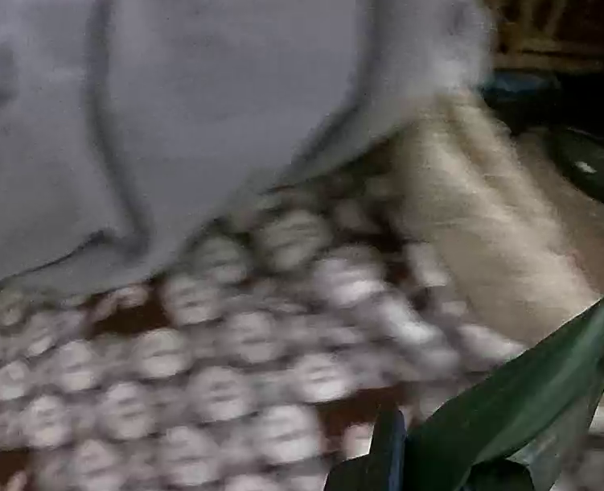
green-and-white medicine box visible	no
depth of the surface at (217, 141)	8.6 inches
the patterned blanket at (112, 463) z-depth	7.7 inches
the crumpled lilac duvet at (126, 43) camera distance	7.8 inches
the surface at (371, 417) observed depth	8.1 inches
